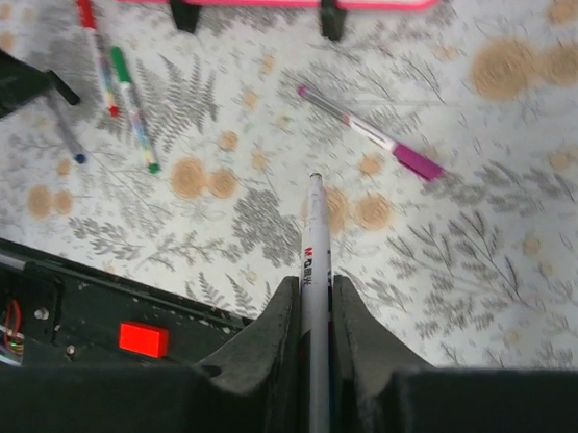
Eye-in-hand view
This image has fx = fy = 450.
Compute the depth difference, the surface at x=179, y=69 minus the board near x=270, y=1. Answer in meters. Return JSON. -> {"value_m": 0.075}
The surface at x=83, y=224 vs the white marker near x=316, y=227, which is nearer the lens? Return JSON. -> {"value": "white marker near x=316, y=227"}
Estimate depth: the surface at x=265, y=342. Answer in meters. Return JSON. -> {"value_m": 0.091}
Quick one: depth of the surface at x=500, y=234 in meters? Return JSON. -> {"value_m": 0.318}
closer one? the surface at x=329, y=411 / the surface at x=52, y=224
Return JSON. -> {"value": "surface at x=329, y=411"}
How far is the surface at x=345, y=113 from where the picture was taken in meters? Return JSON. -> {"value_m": 0.369}
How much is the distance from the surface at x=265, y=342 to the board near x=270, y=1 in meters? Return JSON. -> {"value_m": 0.352}
